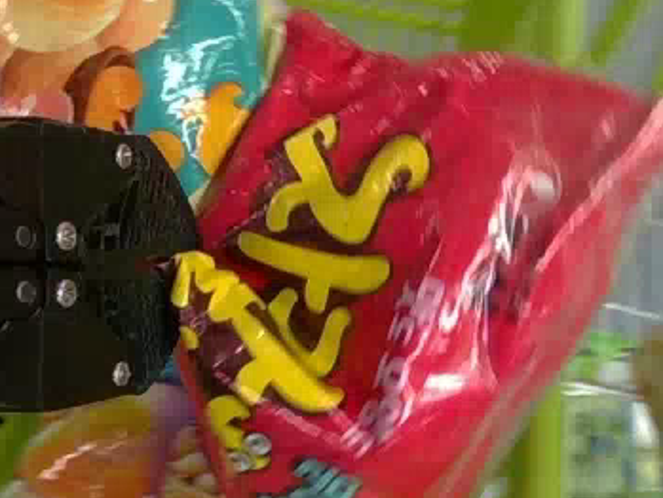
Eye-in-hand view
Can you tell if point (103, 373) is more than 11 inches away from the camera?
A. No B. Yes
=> A.
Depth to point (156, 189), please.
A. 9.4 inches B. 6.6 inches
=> B.
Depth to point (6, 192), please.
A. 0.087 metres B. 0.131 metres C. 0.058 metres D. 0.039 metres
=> B.
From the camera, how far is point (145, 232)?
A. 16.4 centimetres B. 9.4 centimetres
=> A.
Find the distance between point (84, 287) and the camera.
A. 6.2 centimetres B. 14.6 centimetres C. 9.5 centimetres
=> B.
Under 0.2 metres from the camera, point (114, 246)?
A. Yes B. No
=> A.
